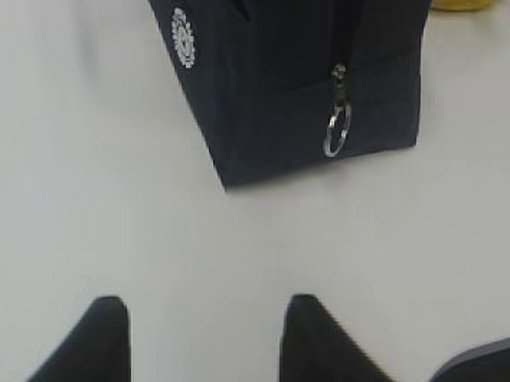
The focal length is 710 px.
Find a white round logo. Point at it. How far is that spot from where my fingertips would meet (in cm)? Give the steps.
Where the fingertips would meet: pixel (203, 345), depth ≈ 12.0 cm
White round logo: pixel (182, 30), depth ≈ 40.5 cm
Forward = object depth - fingertip depth = 40.5 - 12.0 = 28.5 cm
Right of the fingertips ≈ -0.7 cm
Down from the fingertips ≈ -10.5 cm
Total distance = √(forward² + right² + down²) = √(28.5² + (-0.7)² + (-10.5)²) = 30.4 cm
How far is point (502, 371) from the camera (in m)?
0.341
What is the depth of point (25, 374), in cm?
35.9
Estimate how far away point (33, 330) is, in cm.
37.3
